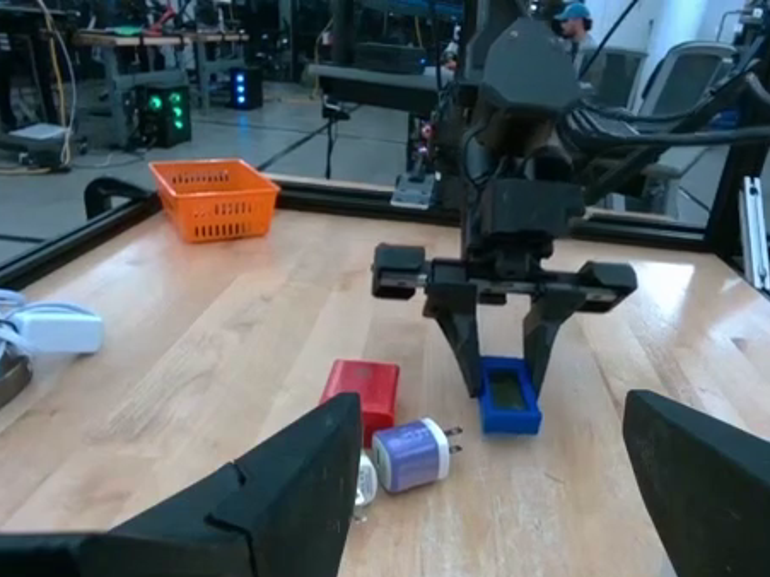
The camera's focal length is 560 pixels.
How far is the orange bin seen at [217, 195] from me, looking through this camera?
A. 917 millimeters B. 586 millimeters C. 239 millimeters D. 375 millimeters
B
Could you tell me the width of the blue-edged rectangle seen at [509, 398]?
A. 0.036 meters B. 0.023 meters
A
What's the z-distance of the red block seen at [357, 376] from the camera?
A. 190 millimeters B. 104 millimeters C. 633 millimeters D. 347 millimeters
D
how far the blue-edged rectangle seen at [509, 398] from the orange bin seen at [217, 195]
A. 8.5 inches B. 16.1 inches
B
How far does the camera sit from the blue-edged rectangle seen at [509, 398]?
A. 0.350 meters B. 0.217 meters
A
